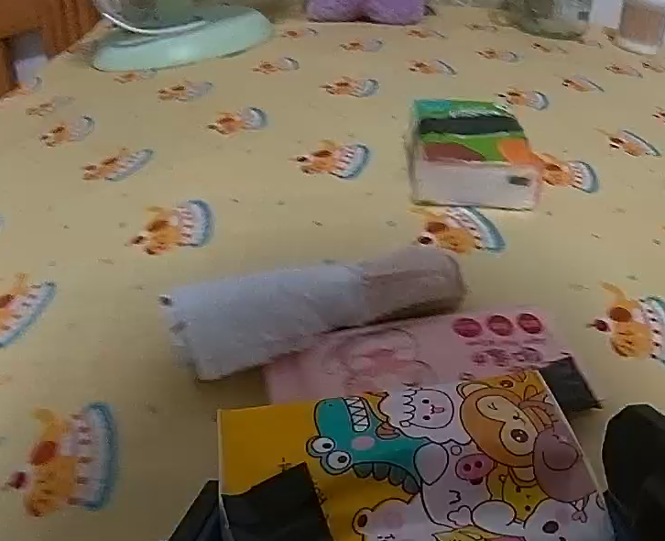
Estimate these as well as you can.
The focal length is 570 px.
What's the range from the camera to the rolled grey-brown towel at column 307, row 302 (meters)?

0.165

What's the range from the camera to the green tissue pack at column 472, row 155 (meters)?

0.231

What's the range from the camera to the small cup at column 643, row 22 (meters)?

0.509

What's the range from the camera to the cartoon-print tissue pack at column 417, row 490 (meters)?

0.097

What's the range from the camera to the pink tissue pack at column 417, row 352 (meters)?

0.155

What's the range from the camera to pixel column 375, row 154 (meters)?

0.284

